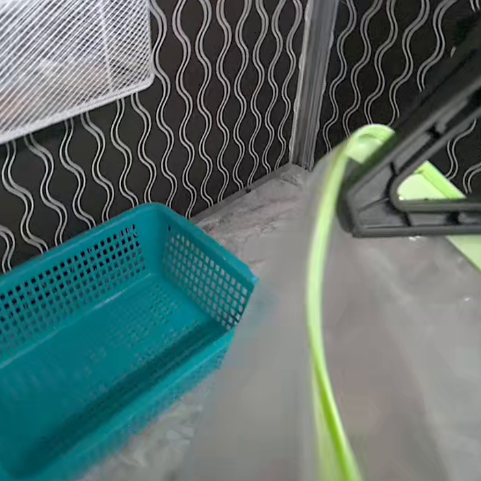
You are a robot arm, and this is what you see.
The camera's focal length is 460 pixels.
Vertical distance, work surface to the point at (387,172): 44.3 cm
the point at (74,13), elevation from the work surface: 38.4 cm
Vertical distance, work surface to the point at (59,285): 6.5 cm
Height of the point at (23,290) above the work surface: 8.5 cm
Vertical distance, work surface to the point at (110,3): 38.5 cm
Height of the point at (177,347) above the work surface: 0.0 cm
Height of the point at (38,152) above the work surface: 19.9 cm
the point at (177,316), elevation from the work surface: 0.0 cm
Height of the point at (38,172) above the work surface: 17.2 cm
